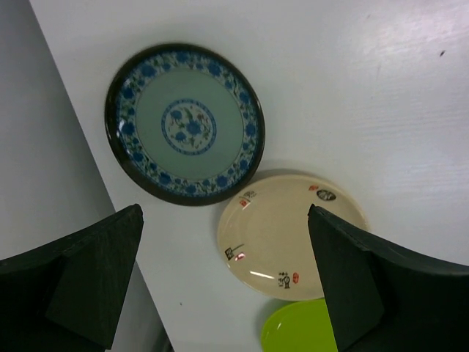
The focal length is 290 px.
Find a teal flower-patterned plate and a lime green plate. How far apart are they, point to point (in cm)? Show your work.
Teal flower-patterned plate: at (185, 119), depth ≈ 26.9 cm
Lime green plate: at (298, 328), depth ≈ 35.2 cm
Offset in the image plane ≈ 27.1 cm
Depth offset = 35.2 - 26.9 = 8.3 cm
Total distance = √(offset in the image plane² + depth offset²) = √(27.1² + 8.3²) = 28.3 cm
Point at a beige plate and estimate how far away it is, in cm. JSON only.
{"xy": [264, 242], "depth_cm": 31.1}
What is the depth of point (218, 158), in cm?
27.8
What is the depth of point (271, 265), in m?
0.32
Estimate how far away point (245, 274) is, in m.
0.32
